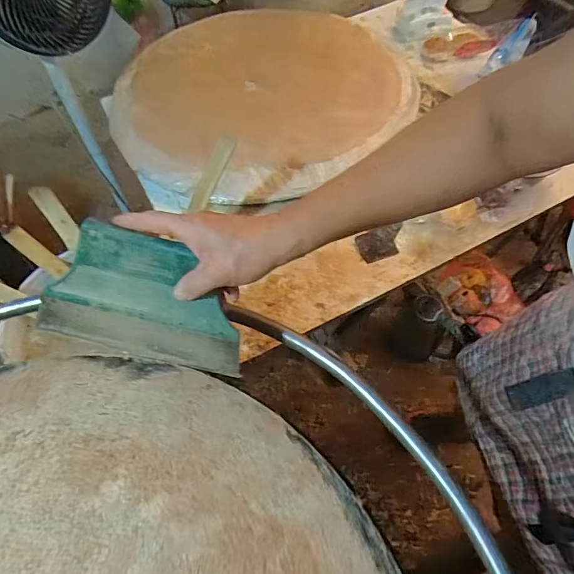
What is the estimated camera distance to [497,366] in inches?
26.09

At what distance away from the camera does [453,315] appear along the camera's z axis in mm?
1335

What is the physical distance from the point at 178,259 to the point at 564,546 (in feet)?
1.880

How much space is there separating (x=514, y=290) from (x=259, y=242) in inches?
51.21

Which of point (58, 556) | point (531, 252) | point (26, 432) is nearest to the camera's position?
point (58, 556)

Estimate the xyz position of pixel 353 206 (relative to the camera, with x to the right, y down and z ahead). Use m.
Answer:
(0.057, -0.070, 0.364)

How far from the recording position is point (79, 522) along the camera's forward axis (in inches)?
14.05

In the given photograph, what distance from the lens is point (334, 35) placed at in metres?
1.010

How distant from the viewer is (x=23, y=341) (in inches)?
26.50

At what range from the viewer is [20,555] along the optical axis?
1.127 ft

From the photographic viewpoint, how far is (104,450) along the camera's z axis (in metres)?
0.390

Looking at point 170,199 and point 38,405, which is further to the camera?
point 170,199

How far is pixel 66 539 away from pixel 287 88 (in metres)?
0.908

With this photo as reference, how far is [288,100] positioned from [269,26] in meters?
0.217

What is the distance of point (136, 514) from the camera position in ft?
1.178

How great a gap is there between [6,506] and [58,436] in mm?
65

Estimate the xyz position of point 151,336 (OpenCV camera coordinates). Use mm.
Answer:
(-133, 49, 413)

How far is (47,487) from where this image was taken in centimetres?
37.3

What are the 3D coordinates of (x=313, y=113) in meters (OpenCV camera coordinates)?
(0.055, -0.368, 0.889)

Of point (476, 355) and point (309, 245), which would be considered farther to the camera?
point (476, 355)

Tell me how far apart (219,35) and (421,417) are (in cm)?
114.7

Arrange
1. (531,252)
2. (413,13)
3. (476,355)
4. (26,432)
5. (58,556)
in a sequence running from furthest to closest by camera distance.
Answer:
1. (531,252)
2. (413,13)
3. (476,355)
4. (26,432)
5. (58,556)

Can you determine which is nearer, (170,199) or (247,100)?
(170,199)
